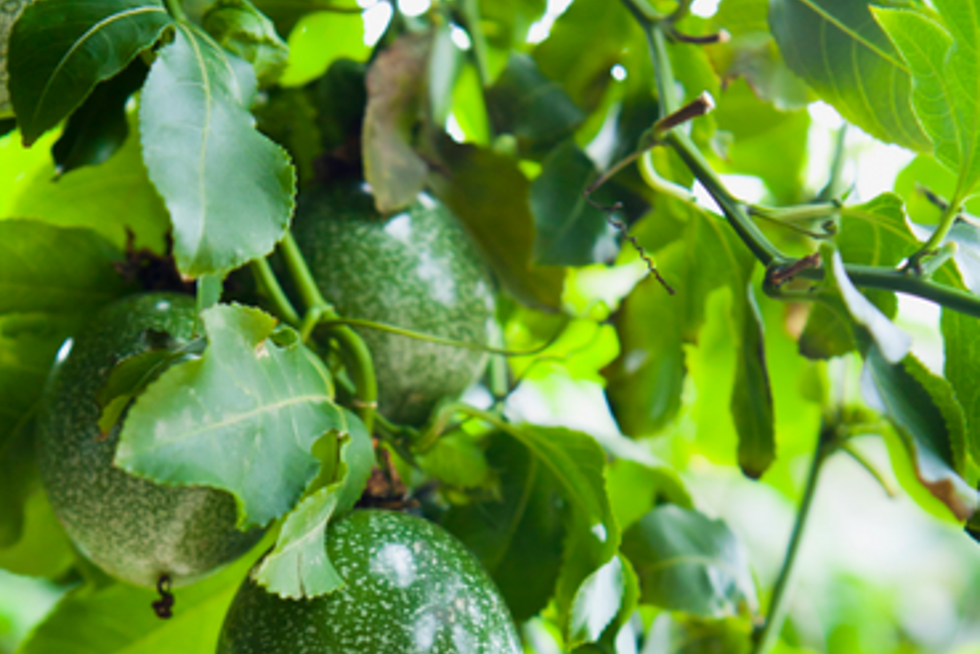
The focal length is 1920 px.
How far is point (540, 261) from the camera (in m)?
0.417
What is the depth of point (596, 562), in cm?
37.5
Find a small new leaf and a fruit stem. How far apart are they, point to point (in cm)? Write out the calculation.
Small new leaf: pixel (78, 46), depth ≈ 34.8 cm
Fruit stem: pixel (341, 333), depth ≈ 38.4 cm
Difference in the image plane ≈ 6.8 cm
Depth difference = 38.4 - 34.8 = 3.6 cm
Total distance = √(difference in the image plane² + depth difference²) = √(6.8² + 3.6²) = 7.7 cm
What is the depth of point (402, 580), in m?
0.365
